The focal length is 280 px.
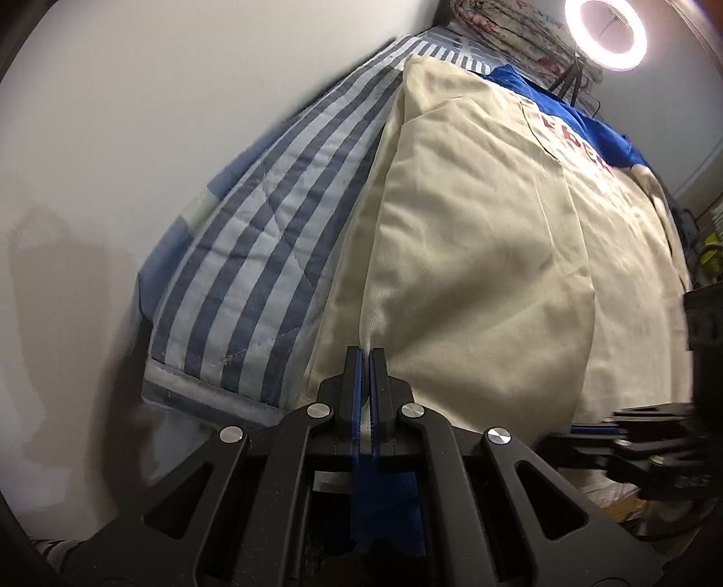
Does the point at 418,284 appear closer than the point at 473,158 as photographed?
Yes

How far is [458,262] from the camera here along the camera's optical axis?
0.510ft

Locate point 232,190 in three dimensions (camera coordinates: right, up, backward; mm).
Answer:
(-92, 70, -177)

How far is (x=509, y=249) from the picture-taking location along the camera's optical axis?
16.5cm

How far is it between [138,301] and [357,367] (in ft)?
0.535

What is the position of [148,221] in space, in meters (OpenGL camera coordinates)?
(-0.139, 0.043, -0.140)

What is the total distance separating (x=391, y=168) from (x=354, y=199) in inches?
1.40

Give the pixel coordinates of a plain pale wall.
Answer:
(135, 135)

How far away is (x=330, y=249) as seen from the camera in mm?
170

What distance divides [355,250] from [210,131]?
0.464 ft

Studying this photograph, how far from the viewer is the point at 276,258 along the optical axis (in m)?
0.159

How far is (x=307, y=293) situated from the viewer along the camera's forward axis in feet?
0.509

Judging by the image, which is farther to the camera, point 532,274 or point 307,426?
point 532,274

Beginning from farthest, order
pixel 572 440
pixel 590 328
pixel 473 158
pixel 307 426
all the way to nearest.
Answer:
pixel 473 158 → pixel 590 328 → pixel 572 440 → pixel 307 426

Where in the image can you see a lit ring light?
[605,34]

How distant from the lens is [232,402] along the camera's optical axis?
12.5 cm

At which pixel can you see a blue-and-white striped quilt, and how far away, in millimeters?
[253, 253], 157 millimeters

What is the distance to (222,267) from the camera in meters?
0.149

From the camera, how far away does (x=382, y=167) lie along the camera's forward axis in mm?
198

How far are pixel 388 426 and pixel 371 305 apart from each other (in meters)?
0.073
